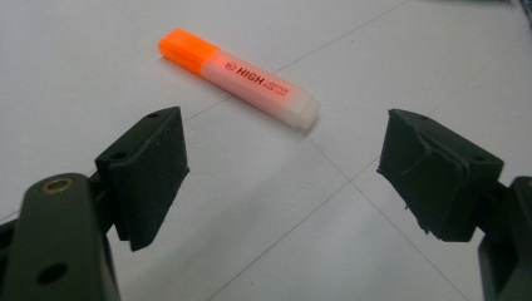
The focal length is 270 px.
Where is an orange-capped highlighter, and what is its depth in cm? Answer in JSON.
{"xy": [269, 92], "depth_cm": 17.1}
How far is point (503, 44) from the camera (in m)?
0.233
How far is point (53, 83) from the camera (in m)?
0.180
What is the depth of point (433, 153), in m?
0.076
